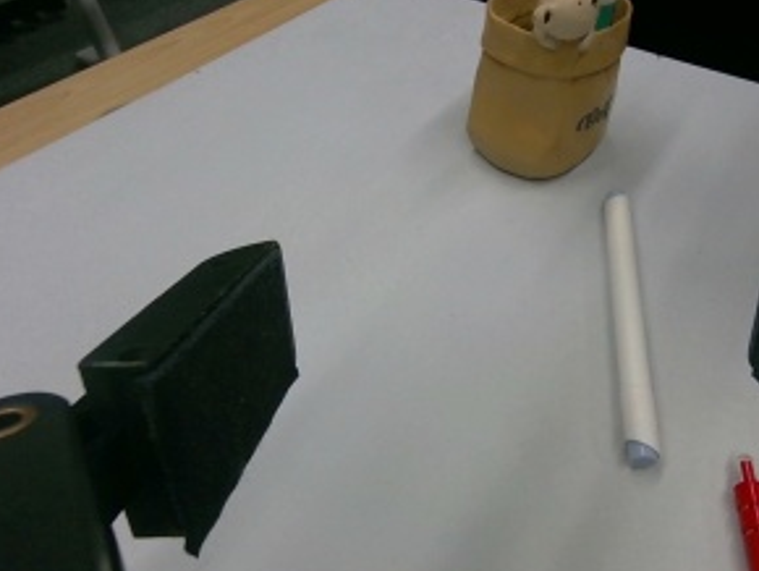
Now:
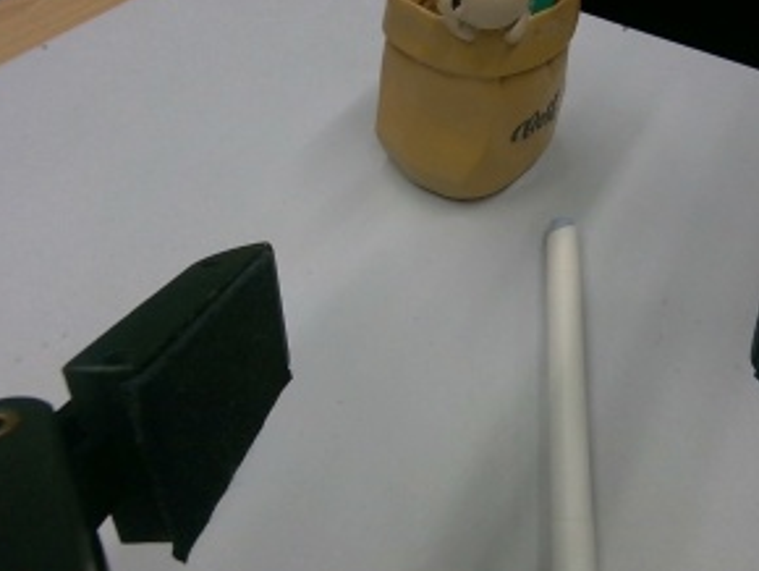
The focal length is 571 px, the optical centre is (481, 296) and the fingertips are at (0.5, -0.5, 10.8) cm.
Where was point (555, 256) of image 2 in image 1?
[612, 219]
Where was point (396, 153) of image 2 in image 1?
[482, 144]
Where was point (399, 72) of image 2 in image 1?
[491, 77]
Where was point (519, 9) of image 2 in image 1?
[589, 25]
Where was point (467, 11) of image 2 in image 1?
[553, 26]
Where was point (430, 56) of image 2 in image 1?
[520, 62]
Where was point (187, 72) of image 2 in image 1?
[308, 88]
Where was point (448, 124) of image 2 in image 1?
[529, 115]
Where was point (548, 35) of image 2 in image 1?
[607, 47]
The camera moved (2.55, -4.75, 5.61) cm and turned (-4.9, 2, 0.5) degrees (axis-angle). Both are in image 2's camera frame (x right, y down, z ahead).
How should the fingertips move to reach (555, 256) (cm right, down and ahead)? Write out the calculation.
In image 1: (612, 219)
Lens distortion: small
With the camera's turn undone = (612, 219) rotated by (4.9, -2, -0.5) degrees = (592, 168)
Shift in y = 168 - 256 = -88 px
Pixels from centre = 168 - 296 = -128 px
Depth = (focal length * move down - pixels from centre * move ahead) / shift = (571 * (-4.75) - (-128) * 5.61) / (-88) = (-2712.25 - (-718.08)) / (-88) = -1994.17 / (-88) = 22.7 cm
Right of the camera = (x - centre x) * depth / focal length = (555 - 481) * 22.7 / 571 = 2.9 cm
Down from the camera = (y - centre y) * depth / focal length = (256 - 296) * 22.7 / 571 = -1.6 cm
From the fingertips = (right, down, depth) - fingertips = (2.9, -1.6, 22.7) - (0.5, -0.5, 10.8) = (2.4, -1.1, 11.9) cm
Between the fingers? no
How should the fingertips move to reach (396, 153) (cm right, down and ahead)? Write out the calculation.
In image 1: (482, 144)
Lens distortion: small
With the camera's turn undone = (482, 144) rotated by (4.9, -2, -0.5) degrees = (460, 90)
Shift in x = 460 - 396 = 64 px
Pixels from centre = 460 - 481 = -21 px
Depth = (focal length * move right - pixels from centre * move ahead) / shift = (571 * 2.55 - (-21) * 5.61) / 64 = (1456.05 - (-117.81)) / 64 = 1573.86 / 64 = 24.6 cm
Right of the camera = (x - centre x) * depth / focal length = (396 - 481) * 24.6 / 571 = -3.7 cm
Down from the camera = (y - centre y) * depth / focal length = (153 - 296) * 24.6 / 571 = -6.2 cm
From the fingertips = (right, down, depth) - fingertips = (-3.7, -6.2, 24.6) - (0.5, -0.5, 10.8) = (-4.2, -5.7, 13.8) cm
Between the fingers? no
